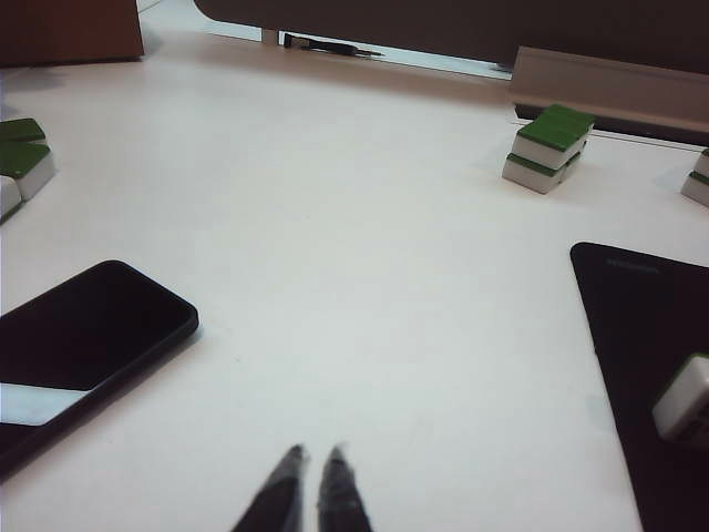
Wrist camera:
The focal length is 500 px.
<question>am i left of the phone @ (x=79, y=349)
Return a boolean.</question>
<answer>False</answer>
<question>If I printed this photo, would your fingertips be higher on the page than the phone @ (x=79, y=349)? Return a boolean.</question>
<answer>False</answer>
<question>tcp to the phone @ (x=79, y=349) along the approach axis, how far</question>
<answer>123 mm</answer>
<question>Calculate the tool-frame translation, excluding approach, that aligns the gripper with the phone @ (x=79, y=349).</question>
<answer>Left by 126 mm, down by 69 mm</answer>
